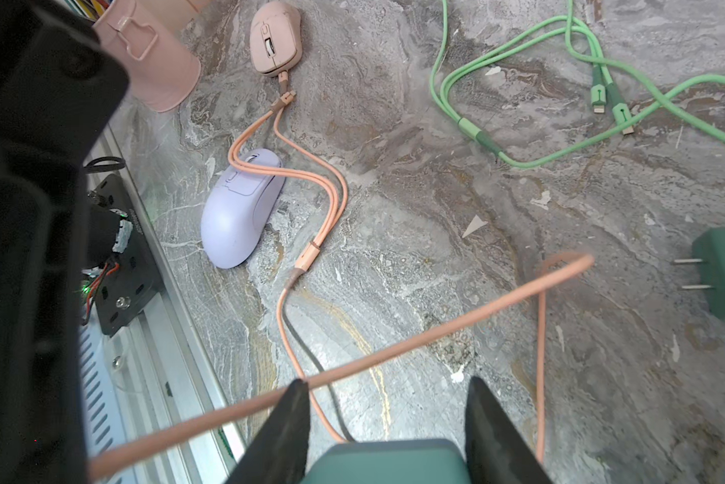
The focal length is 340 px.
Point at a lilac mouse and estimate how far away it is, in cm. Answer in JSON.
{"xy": [243, 194], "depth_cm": 30.0}
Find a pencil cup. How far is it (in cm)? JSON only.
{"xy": [162, 67], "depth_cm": 42.5}
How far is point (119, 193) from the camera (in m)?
0.414
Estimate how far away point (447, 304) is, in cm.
23.4
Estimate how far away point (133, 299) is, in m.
0.335
